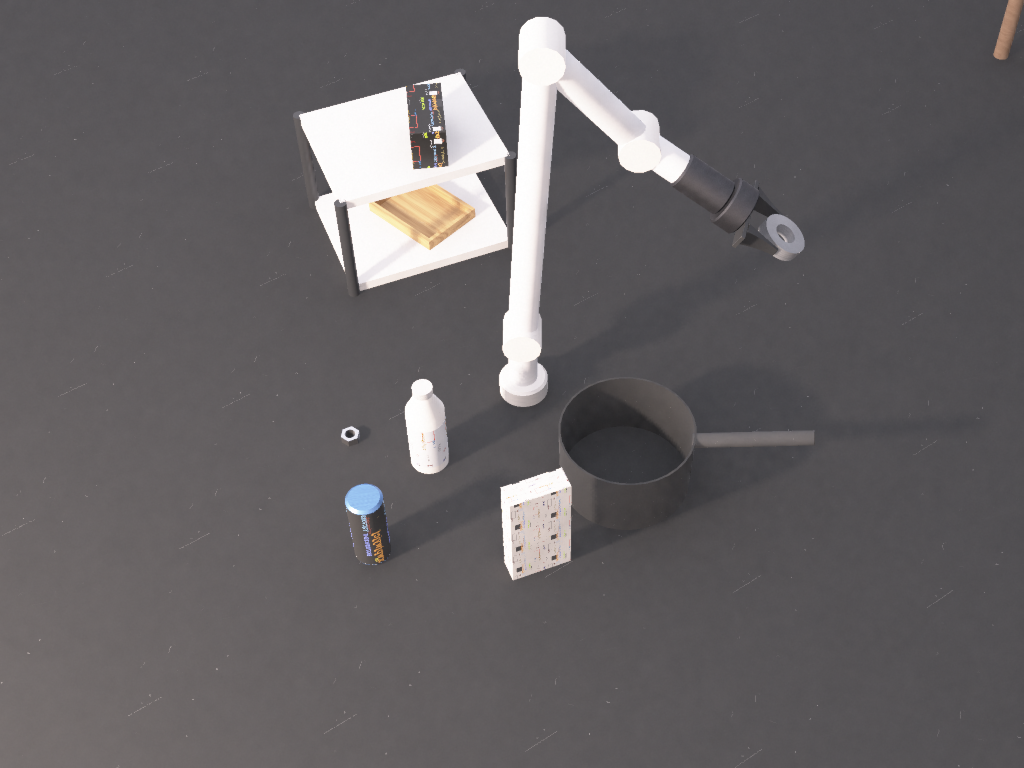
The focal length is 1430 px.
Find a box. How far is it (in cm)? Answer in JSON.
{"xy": [427, 126], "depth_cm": 227.1}
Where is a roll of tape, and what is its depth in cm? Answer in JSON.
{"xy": [788, 233], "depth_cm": 202.2}
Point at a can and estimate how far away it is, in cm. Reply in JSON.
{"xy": [368, 524], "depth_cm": 199.1}
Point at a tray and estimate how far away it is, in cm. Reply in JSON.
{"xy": [425, 214], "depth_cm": 251.9}
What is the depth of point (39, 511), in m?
2.15
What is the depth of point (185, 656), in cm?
198.4
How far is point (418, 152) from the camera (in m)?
2.29
